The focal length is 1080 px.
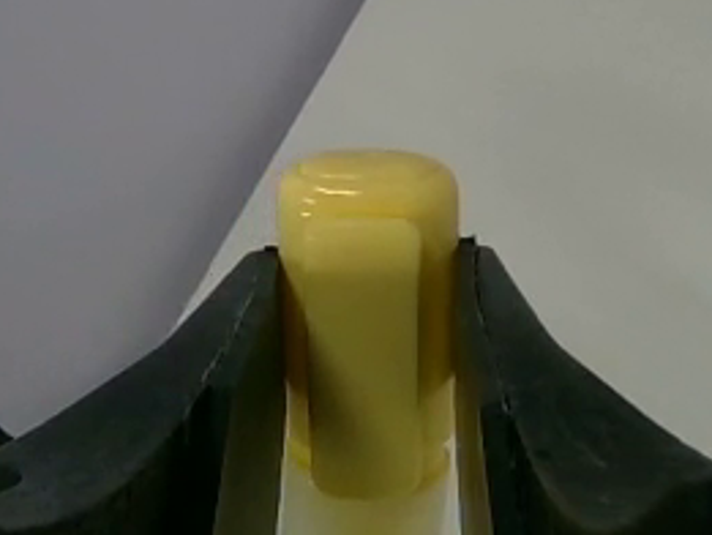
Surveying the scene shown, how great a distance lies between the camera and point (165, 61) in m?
0.59

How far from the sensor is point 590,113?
43.5cm

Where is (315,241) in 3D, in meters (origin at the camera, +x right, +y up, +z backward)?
(-0.005, 0.003, -0.133)

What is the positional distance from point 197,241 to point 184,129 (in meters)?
0.07

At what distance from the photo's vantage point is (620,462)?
0.08m

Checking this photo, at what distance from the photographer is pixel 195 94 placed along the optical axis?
609 mm

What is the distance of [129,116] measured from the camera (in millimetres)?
598

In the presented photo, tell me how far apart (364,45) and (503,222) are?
18.8 cm

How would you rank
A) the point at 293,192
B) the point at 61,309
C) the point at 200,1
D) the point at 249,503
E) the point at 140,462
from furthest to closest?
the point at 61,309 → the point at 200,1 → the point at 293,192 → the point at 249,503 → the point at 140,462

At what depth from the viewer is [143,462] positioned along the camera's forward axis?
0.08m

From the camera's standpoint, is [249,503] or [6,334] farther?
[6,334]

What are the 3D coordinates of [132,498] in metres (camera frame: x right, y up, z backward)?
(-0.014, -0.015, -0.073)

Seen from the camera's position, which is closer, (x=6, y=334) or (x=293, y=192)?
(x=293, y=192)

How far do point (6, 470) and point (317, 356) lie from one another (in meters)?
0.06

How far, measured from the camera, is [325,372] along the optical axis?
14.1 cm

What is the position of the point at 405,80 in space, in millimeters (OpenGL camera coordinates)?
(25, 97, -552)

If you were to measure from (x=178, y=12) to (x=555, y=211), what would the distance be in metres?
0.26

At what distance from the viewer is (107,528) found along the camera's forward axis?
0.06 meters

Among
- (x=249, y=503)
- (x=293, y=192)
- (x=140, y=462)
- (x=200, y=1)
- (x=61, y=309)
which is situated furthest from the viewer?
(x=61, y=309)

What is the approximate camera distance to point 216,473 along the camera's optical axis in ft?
0.30

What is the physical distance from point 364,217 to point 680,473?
62mm

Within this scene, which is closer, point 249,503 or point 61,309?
point 249,503

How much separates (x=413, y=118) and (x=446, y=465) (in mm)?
393
